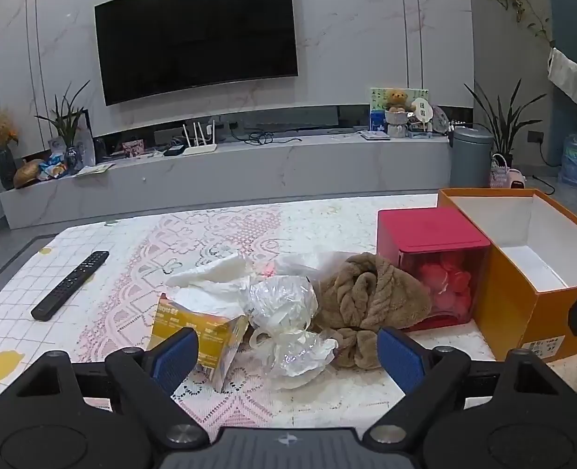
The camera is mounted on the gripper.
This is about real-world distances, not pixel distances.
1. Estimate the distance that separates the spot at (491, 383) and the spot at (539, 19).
About 2.796 m.
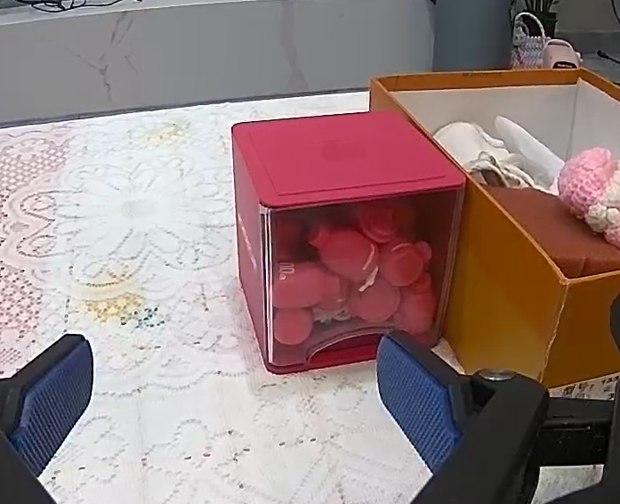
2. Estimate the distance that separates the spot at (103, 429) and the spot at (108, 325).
About 0.092 m.
